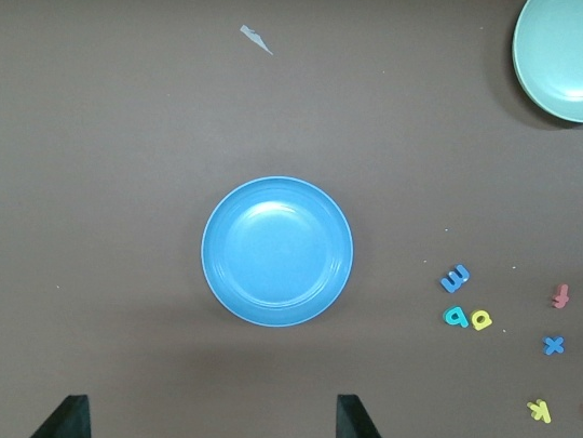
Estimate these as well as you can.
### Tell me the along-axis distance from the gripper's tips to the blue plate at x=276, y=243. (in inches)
15.8 in

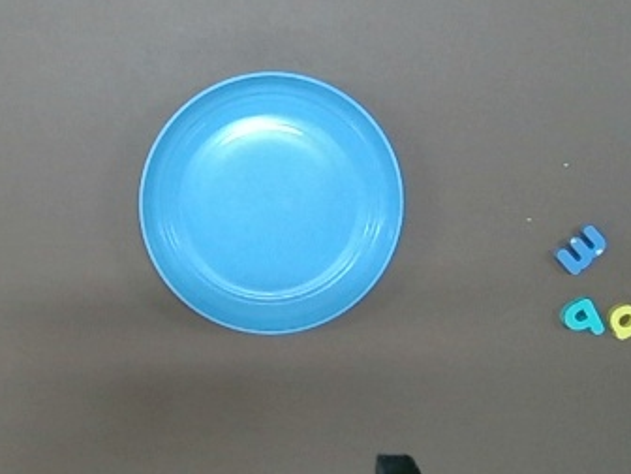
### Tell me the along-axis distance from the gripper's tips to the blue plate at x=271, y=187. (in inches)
15.8 in

